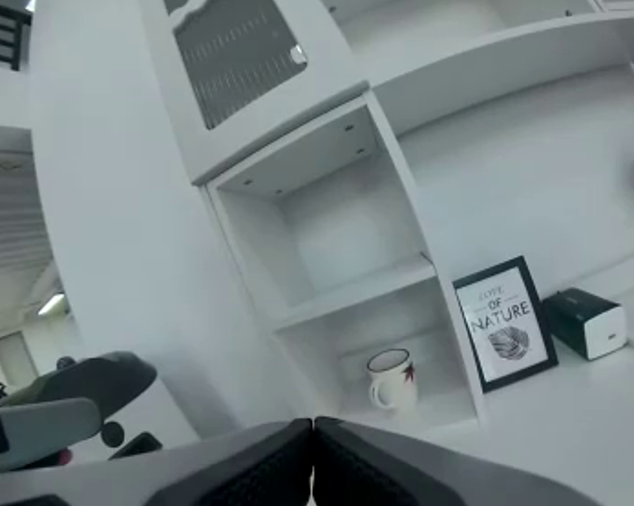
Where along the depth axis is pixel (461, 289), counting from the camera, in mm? I'd estimate 447 mm.
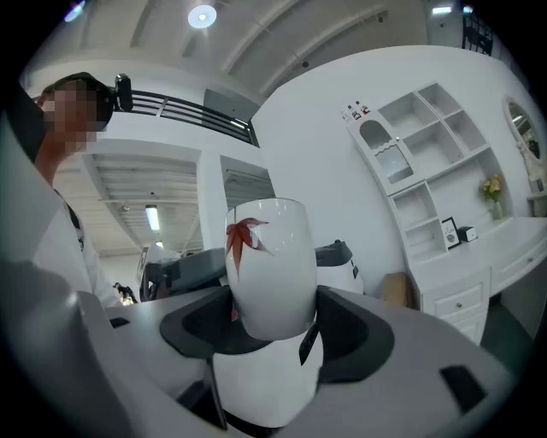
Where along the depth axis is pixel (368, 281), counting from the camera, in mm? I'd estimate 943 mm.
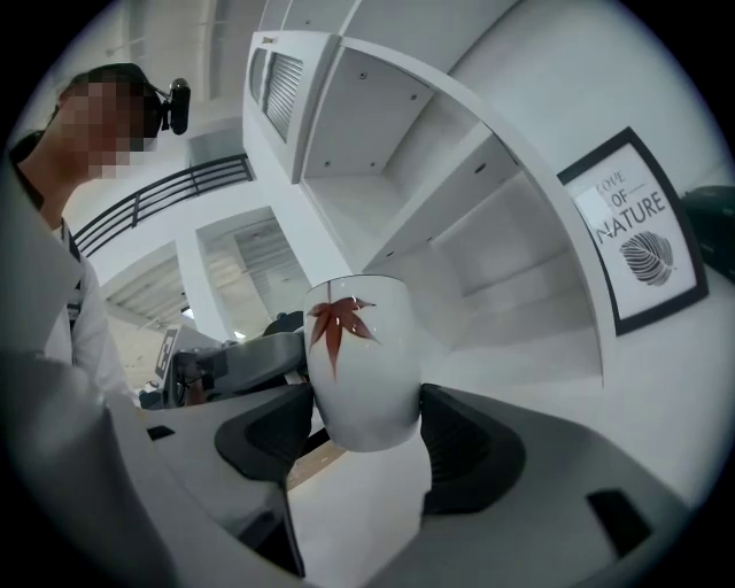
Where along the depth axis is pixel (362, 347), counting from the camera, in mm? I'd estimate 76 mm.
